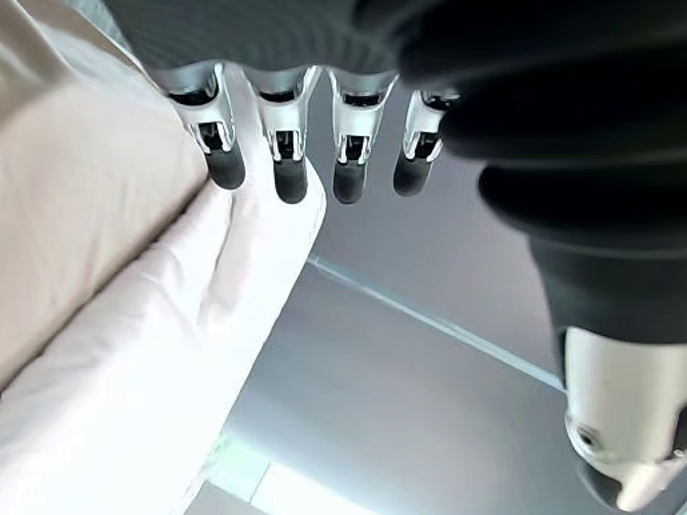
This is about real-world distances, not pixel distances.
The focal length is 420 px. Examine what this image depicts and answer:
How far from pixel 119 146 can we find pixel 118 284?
148 millimetres

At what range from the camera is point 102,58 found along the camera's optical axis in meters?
0.479

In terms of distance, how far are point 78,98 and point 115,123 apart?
0.045 meters

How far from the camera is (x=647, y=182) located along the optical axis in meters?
0.059

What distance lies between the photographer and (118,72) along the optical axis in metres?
0.469

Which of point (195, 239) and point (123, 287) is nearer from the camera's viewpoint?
point (123, 287)

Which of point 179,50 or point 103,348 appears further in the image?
point 103,348

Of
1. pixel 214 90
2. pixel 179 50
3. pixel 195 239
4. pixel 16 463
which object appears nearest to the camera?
pixel 179 50

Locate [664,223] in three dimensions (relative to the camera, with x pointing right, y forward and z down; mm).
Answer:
(44, 57, -5)

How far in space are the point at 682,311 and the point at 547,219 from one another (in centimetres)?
2.6

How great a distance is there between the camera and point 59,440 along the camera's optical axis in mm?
376

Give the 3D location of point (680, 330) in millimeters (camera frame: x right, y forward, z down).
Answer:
(56, 68, 12)

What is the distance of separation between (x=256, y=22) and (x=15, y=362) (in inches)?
17.34

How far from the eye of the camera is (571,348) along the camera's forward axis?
0.087 m

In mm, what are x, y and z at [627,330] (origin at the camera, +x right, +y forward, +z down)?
(50, 73, 13)

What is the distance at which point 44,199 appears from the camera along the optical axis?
1.207 ft

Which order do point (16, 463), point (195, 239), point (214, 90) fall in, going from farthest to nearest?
point (195, 239), point (16, 463), point (214, 90)

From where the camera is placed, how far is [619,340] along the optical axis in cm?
7.5

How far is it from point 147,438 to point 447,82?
576 millimetres

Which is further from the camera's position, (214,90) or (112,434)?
(112,434)

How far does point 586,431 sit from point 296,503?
6.291 feet

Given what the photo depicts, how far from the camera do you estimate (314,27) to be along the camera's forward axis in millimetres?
69

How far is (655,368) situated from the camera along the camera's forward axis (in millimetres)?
75
